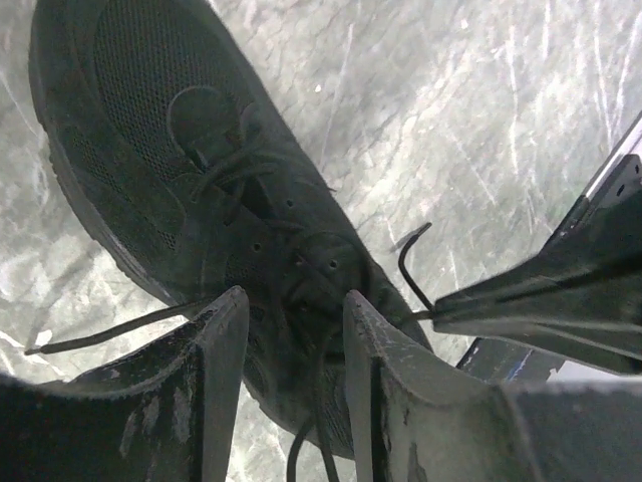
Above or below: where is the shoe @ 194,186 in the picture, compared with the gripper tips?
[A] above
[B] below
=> [A]
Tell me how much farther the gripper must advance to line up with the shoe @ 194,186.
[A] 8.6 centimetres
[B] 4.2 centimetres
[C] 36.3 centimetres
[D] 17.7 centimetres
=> [B]
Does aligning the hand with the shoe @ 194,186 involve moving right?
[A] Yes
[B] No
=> [B]
